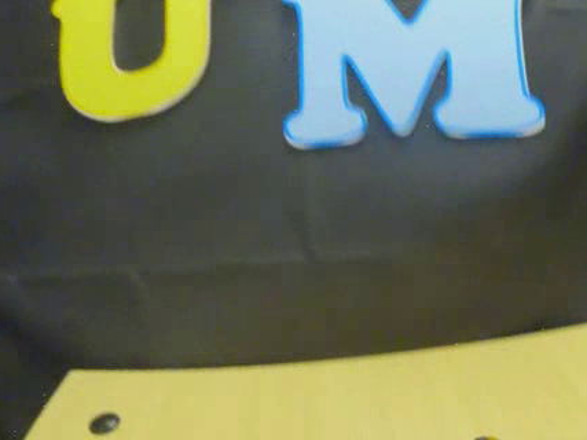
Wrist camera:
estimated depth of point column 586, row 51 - 46.5 centimetres
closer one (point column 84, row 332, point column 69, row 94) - point column 69, row 94
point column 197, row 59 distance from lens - 51.3 centimetres
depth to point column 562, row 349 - 50.6 centimetres
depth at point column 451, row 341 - 59.1 centimetres
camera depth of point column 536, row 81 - 48.6 centimetres
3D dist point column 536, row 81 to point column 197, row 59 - 43.4 centimetres
